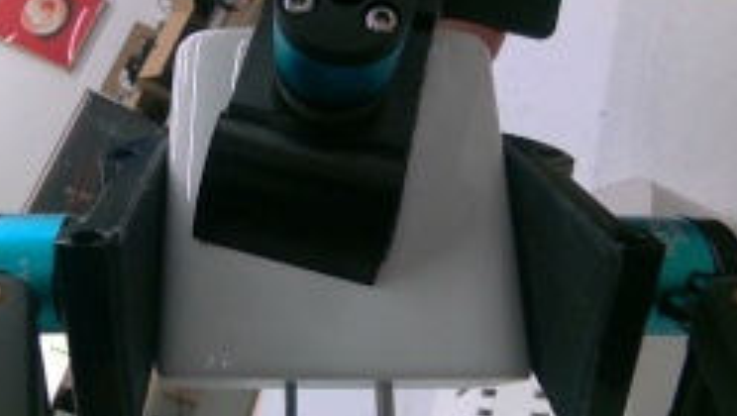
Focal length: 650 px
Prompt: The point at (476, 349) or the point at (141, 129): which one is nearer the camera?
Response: the point at (476, 349)

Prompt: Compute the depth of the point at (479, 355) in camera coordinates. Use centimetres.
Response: 8.9 centimeters

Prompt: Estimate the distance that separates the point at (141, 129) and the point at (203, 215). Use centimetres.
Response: 192.3 centimeters

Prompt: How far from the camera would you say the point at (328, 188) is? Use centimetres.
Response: 8.7 centimeters

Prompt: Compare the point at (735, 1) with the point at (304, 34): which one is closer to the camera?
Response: the point at (304, 34)

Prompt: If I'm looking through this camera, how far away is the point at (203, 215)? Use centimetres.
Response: 8.1 centimeters

